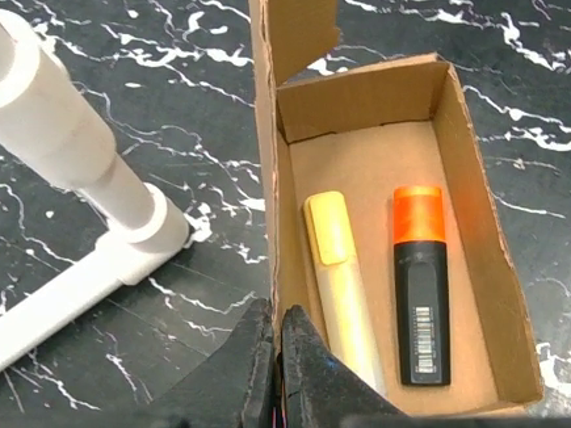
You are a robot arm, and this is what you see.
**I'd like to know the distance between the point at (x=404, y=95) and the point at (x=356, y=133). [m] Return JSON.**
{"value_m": 0.037}

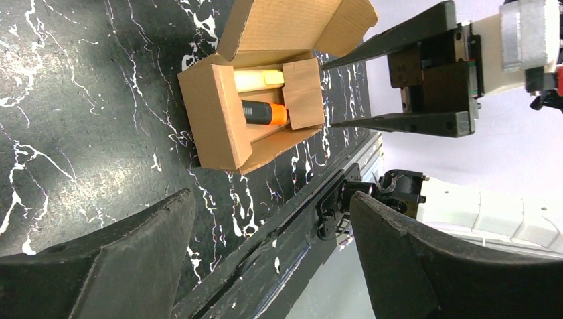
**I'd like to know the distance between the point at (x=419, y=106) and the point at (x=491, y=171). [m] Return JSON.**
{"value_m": 0.527}

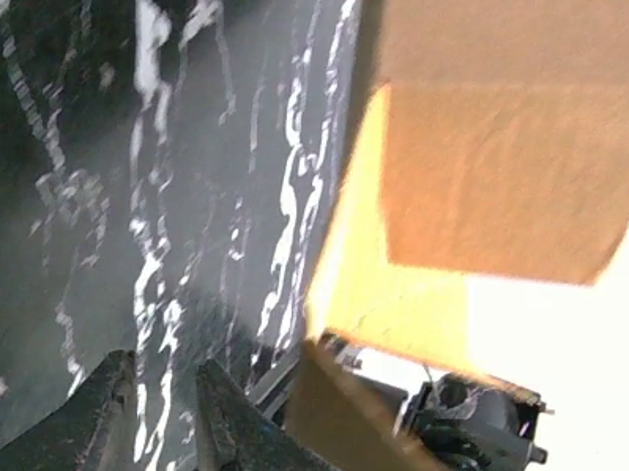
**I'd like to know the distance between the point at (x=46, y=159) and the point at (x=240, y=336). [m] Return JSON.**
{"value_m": 0.189}

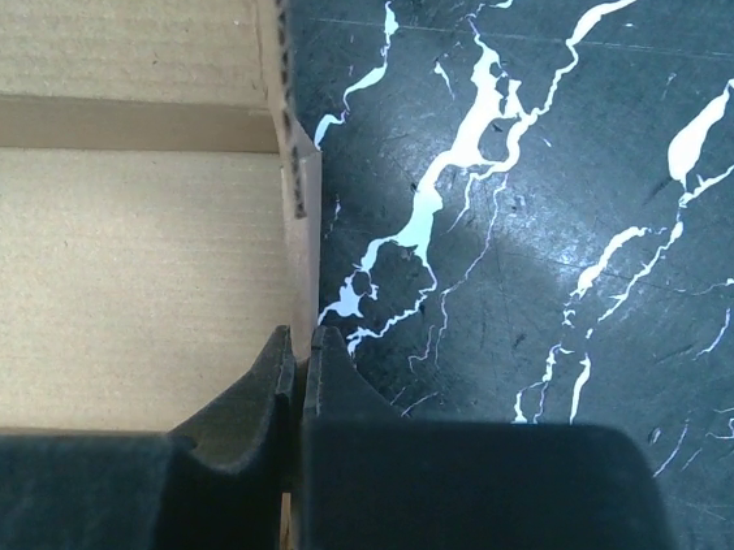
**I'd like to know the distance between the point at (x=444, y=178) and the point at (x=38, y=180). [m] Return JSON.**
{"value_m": 0.120}

